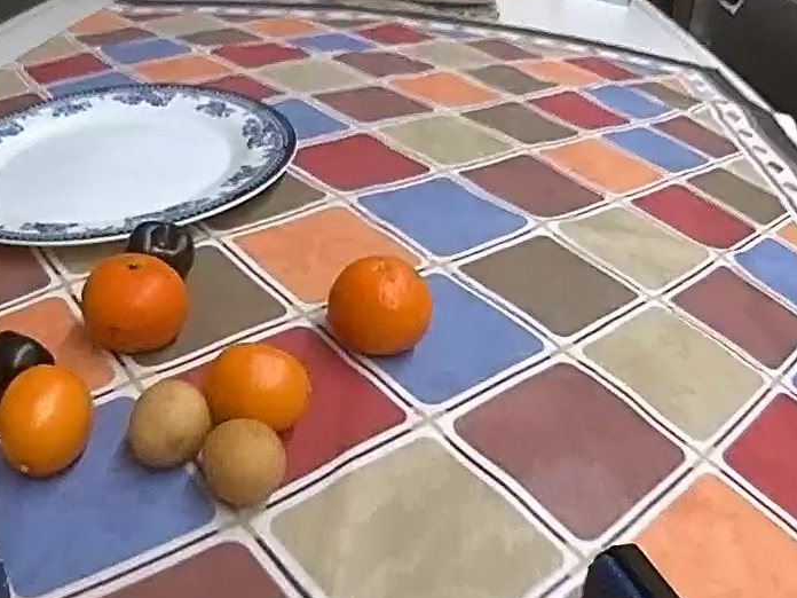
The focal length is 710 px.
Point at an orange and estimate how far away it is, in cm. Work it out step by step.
Location: (377, 298)
Edge pixels: (328, 305), (431, 305)
Span in the image = 431 - 328 = 103 px
Physical span ≈ 3.8 cm
Depth = focal length × physical span / span in the image = 710 × 3.8 / 103 = 26.2 cm
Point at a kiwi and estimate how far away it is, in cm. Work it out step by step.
Location: (243, 458)
Edge pixels: (210, 430), (272, 492)
Span in the image = √((272 - 210)² + (492 - 430)²) = 88 px
Physical span ≈ 2.6 cm
Depth = focal length × physical span / span in the image = 710 × 2.6 / 88 = 21.0 cm
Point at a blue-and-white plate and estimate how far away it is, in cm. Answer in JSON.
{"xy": [71, 168], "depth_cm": 39.5}
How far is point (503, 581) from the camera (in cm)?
19.4
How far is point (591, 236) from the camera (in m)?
0.352
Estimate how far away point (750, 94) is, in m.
0.631
